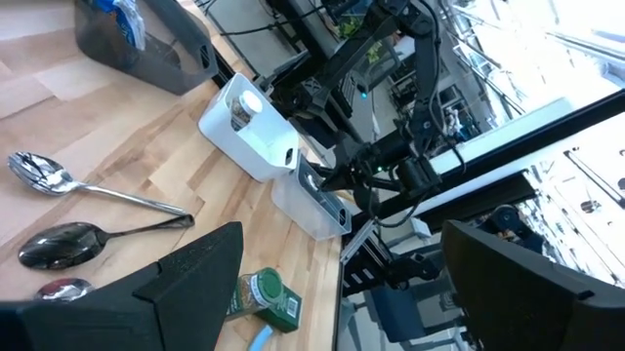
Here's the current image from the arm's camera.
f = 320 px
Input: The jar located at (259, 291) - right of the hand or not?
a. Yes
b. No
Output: b.
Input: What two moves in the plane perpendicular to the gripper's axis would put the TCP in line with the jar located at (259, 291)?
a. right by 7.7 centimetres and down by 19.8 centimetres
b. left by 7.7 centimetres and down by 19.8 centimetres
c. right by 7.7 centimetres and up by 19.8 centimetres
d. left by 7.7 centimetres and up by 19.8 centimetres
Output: b.
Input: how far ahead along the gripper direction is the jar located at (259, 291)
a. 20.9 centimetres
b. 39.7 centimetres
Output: a.
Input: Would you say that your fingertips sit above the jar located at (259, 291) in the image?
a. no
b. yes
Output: b.
